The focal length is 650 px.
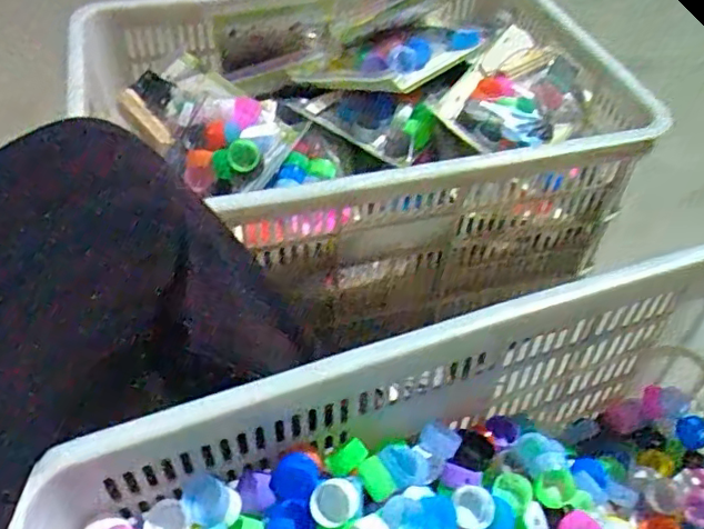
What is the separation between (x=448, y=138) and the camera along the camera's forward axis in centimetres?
72.2

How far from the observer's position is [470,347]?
19.66 inches

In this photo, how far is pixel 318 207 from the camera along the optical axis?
2.027ft

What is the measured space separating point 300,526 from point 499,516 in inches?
6.33

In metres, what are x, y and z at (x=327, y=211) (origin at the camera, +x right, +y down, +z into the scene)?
(-0.024, -0.051, 0.627)

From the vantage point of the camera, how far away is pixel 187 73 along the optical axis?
73.6cm

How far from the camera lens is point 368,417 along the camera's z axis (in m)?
0.515

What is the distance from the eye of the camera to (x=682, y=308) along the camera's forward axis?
0.587 meters

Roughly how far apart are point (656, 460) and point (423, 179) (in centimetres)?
36.1

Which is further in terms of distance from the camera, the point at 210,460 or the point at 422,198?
the point at 422,198

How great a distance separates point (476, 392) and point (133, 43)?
0.624 m

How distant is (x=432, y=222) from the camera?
0.681m

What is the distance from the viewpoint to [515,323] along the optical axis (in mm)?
502

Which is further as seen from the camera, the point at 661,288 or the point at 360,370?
the point at 661,288

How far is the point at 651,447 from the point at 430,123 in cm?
40.5

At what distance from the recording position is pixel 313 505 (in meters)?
0.476

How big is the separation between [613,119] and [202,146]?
18.28 inches

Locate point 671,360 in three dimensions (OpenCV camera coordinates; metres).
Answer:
(0.320, 0.096, 0.650)

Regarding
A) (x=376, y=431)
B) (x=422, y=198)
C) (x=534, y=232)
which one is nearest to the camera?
(x=376, y=431)

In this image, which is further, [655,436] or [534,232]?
[534,232]

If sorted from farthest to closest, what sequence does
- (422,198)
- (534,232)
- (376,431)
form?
(534,232), (422,198), (376,431)

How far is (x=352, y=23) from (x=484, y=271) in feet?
1.097

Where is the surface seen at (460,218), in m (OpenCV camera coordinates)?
(0.115, -0.049, 0.688)
